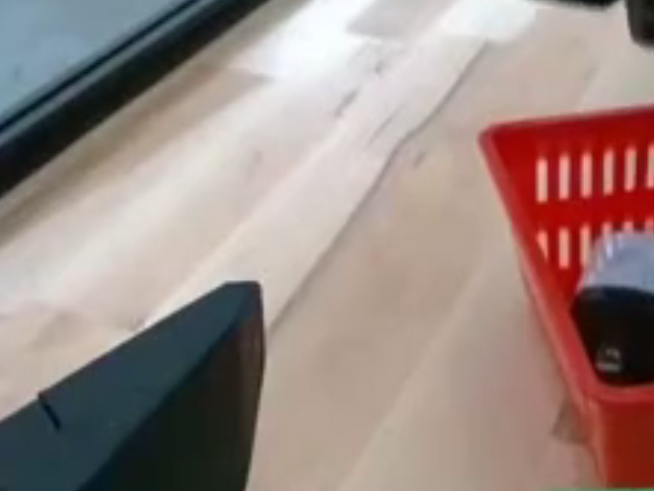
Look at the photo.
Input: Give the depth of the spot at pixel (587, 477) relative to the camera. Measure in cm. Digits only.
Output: 25.5
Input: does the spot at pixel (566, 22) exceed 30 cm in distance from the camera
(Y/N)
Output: Y.
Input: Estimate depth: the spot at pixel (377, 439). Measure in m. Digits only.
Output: 0.272
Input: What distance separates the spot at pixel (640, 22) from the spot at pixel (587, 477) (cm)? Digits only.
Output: 12.5
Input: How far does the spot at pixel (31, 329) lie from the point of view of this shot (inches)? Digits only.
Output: 12.5
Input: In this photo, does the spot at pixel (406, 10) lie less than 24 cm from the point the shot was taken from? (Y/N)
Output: N.
